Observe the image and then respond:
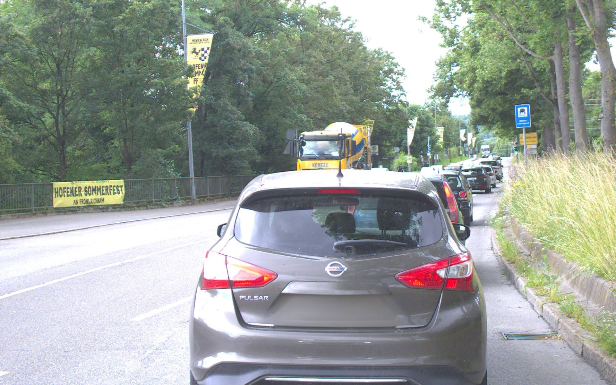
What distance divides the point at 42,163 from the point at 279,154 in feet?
89.9

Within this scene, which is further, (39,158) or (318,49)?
(318,49)

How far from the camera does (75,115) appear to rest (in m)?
45.5

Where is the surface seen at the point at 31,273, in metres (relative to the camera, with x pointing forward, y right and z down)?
(16.45, -4.11, 1.26)

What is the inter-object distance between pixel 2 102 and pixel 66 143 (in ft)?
20.1

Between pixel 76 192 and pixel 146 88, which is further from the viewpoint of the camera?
pixel 146 88

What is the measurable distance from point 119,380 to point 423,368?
2.90m

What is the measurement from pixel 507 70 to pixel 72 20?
19908 mm

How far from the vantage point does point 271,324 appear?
238 inches

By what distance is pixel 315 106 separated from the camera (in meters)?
68.3

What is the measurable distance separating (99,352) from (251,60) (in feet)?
158

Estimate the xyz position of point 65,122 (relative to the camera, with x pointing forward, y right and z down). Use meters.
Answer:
(45.24, -9.91, -2.72)

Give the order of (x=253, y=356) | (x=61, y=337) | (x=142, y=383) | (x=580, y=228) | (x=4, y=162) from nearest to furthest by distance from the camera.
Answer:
(x=253, y=356) < (x=142, y=383) < (x=61, y=337) < (x=580, y=228) < (x=4, y=162)

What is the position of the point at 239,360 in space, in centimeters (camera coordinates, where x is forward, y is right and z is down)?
(601, -37, 93)

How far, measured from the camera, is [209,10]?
5976 centimetres

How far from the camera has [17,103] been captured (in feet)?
133

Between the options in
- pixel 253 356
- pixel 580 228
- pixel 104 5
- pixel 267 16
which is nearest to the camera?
pixel 253 356

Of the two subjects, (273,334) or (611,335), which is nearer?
(273,334)

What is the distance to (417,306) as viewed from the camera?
6017 millimetres

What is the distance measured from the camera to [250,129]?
5442 cm

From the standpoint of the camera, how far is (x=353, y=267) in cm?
609

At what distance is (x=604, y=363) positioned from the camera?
8.23 meters

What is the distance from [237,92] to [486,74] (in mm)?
12422
